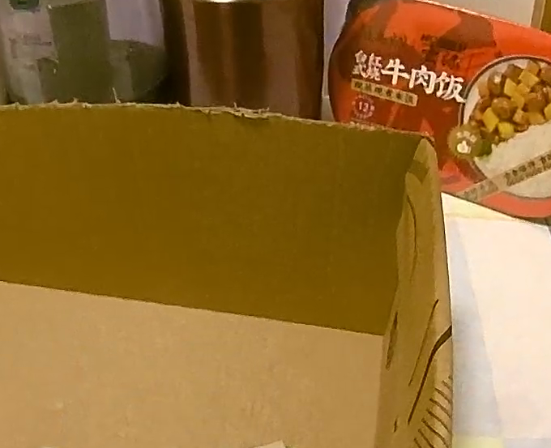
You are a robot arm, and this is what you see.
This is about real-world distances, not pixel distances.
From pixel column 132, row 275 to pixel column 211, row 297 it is 4.6 cm.
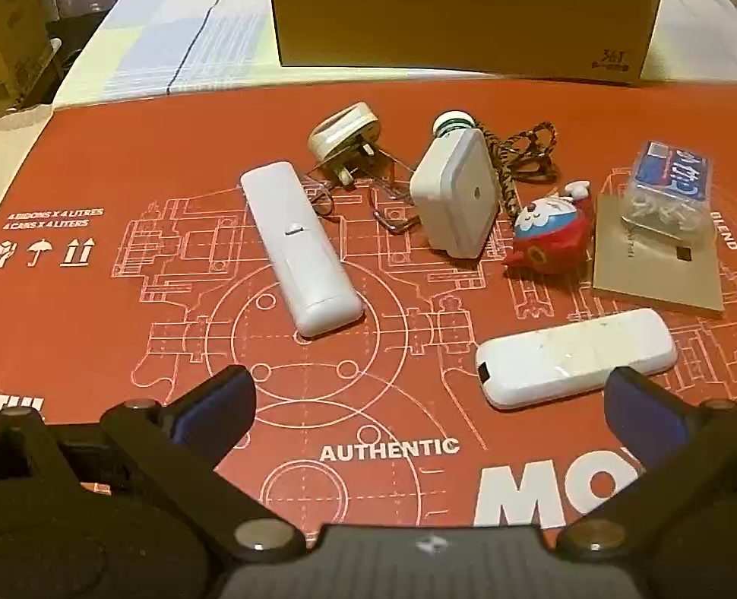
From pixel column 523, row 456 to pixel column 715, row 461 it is 20.6 cm.
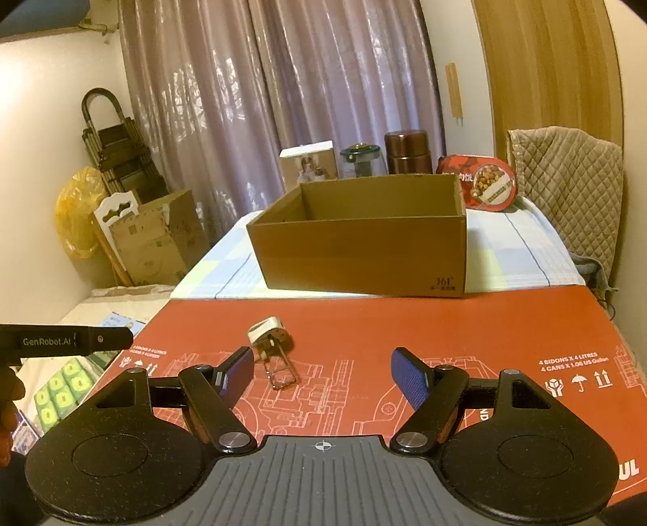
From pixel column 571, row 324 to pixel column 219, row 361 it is 49.9 cm.
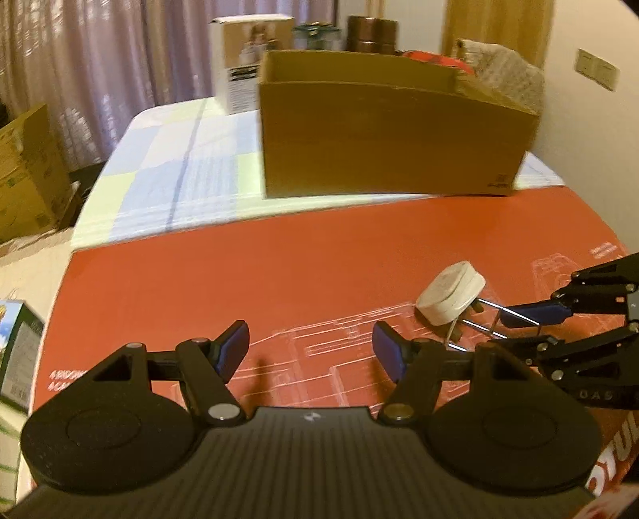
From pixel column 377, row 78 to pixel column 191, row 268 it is 39.6 cm.
